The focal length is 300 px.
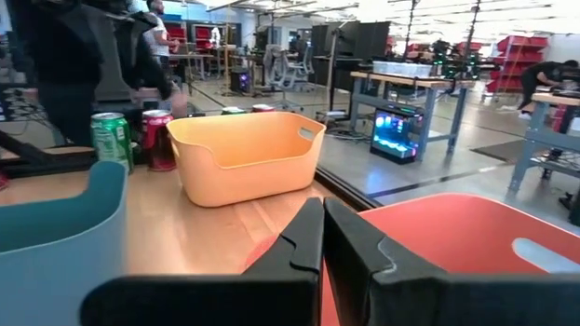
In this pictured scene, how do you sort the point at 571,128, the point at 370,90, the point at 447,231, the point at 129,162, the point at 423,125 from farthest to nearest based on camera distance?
the point at 370,90 > the point at 423,125 > the point at 571,128 > the point at 129,162 > the point at 447,231

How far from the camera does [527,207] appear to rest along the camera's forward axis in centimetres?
241.5

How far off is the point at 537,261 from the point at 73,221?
0.51 metres

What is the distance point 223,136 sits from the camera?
630mm

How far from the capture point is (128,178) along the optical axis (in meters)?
0.62

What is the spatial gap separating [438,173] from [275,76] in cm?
327.0

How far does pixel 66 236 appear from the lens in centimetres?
37.3

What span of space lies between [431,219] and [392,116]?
330.3cm

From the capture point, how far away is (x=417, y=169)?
309.5 centimetres

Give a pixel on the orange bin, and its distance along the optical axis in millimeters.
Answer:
(243, 176), 481 millimeters

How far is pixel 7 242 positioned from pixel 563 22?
5.95 m

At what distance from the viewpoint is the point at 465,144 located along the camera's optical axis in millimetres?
3862

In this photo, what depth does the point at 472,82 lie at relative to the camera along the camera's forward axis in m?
3.45

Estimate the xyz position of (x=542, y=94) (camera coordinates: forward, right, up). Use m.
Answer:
(2.402, 2.037, 0.552)

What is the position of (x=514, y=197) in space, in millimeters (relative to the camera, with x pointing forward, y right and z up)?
(2565, 1933, -301)

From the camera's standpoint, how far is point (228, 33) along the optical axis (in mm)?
5034

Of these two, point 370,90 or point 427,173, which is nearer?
point 427,173

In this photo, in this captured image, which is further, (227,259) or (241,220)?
(241,220)
